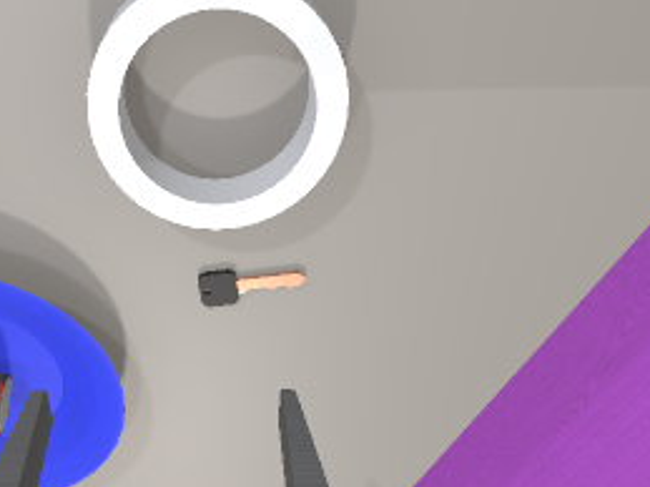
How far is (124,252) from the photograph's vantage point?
12.47 inches

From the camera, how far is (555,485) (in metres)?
0.812

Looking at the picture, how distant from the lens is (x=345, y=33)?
0.931 feet

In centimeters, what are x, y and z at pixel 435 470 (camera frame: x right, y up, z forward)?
(15.8, -33.5, 101.2)

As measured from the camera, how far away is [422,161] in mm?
318

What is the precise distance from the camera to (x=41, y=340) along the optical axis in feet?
1.081

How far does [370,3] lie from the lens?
11.02 inches

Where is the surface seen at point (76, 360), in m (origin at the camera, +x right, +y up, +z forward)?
(-0.127, -0.060, 0.331)

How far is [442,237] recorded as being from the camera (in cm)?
34.0

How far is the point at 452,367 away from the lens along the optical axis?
0.384 meters
